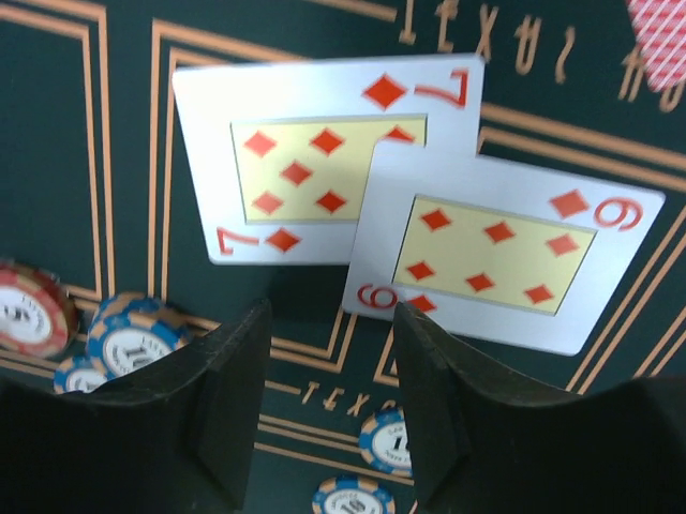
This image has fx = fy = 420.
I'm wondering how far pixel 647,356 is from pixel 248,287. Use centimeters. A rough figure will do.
15 centimeters
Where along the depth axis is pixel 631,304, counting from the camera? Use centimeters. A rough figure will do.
14 centimeters
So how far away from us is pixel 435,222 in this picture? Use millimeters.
135 millimeters
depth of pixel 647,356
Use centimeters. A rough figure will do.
15 centimeters
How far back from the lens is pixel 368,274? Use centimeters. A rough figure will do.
15 centimeters
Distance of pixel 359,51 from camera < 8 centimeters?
no
